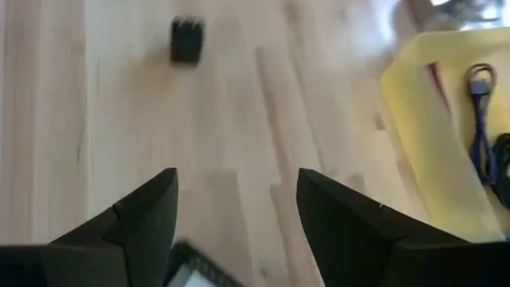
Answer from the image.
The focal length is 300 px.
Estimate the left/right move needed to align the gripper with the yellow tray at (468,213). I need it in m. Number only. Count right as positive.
0.212
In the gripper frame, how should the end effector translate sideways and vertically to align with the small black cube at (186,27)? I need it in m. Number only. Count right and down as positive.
-0.037, -0.051
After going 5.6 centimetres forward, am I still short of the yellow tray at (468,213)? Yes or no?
Yes.
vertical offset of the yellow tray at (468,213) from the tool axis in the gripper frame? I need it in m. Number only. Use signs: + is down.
0.100
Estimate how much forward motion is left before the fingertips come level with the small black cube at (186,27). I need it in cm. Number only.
20.6
